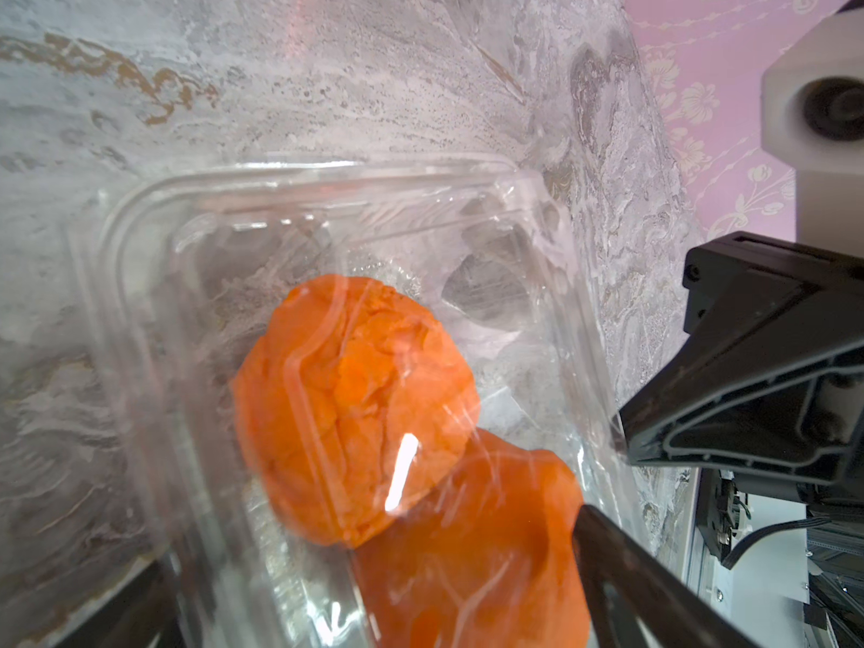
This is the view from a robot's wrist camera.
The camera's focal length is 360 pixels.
| lateral correction for the container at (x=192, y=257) | 7 cm left |
| end effector approach distance the container | 5 cm |
| Image up/down needed from the gripper's centerline for the container | Up |
